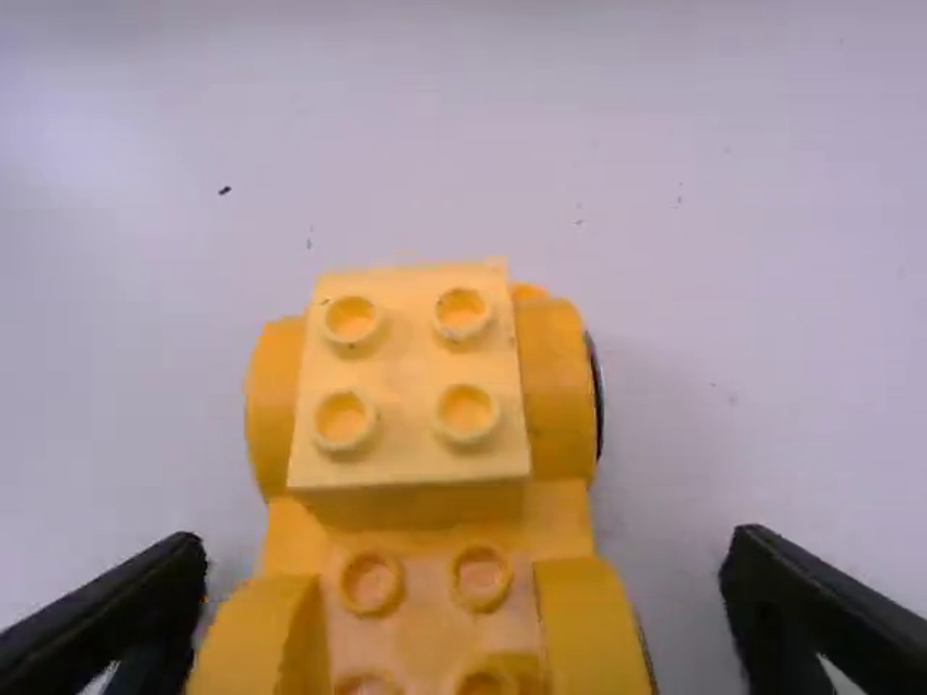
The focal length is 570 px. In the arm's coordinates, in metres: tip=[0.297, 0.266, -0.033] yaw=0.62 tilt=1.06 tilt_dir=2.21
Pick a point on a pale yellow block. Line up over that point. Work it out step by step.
Pale yellow block: at (412, 378)
Spot straight below the gripper: (469, 562)
Gap right in the picture ≈ -0.006 m
Gap up in the picture ≈ 0.015 m
Picture right, in the arm's axes = (cos(yaw), sin(yaw)) = (cos(0.62), sin(0.62)) = (0.814, 0.581)
Picture up, in the arm's axes = (-sin(yaw), cos(yaw)) = (-0.581, 0.814)
Move = gap right × picture right + gap up × picture up = -0.006 × (0.814, 0.581) + 0.015 × (-0.581, 0.814) = (-0.014, 0.009) m
Target = tip + move = (0.297, 0.266) + (-0.014, 0.009) = (0.283, 0.275) m
Distance to move = √((-0.014)² + 0.009²) = 0.017 m
Lined up before the move (within 0.02 m)? 0.017 < 0.02, so yes
